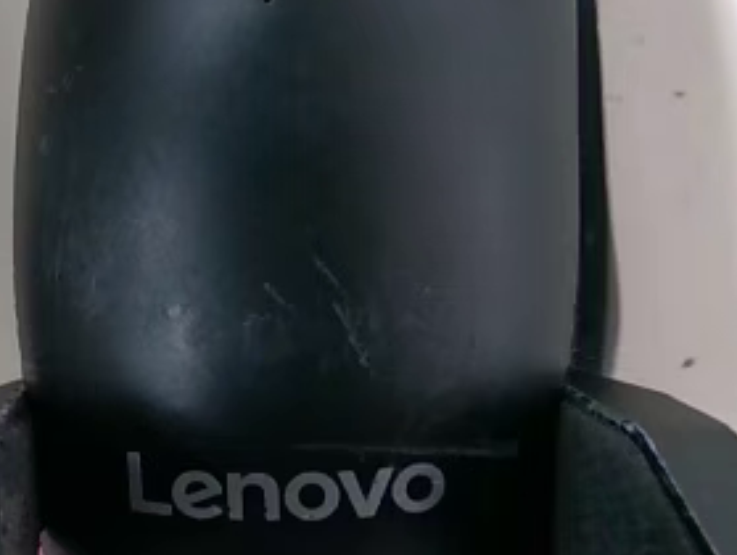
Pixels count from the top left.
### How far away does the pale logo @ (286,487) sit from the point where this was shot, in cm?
About 8.2cm.

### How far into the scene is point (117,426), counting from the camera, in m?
About 0.084m.

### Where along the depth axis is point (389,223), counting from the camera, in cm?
About 8.4cm.

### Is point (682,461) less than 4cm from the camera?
No.

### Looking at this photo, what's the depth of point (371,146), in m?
About 0.085m.

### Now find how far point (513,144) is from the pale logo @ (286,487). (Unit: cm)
About 3.4cm.

